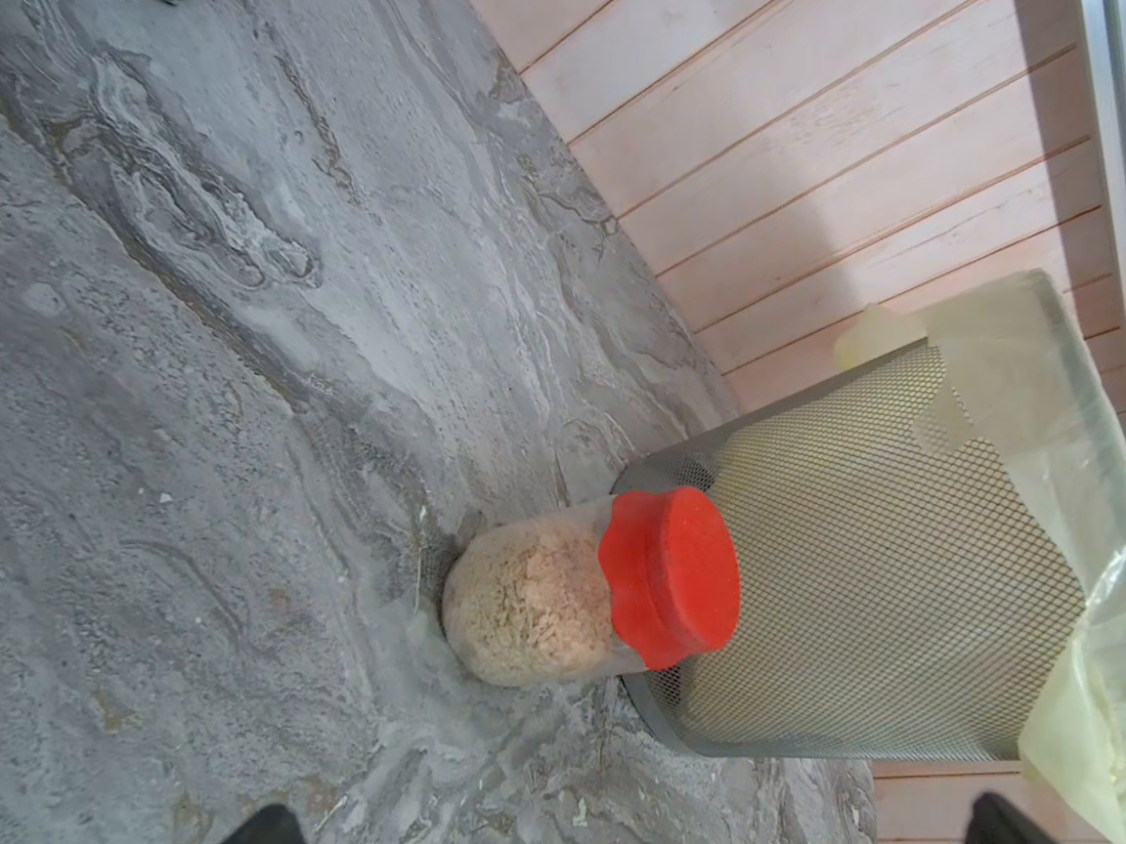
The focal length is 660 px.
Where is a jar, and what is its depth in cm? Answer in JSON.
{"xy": [592, 591], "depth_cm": 26.7}
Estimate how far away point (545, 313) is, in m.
0.45
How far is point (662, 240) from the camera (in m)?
0.65
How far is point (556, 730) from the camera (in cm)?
35.4
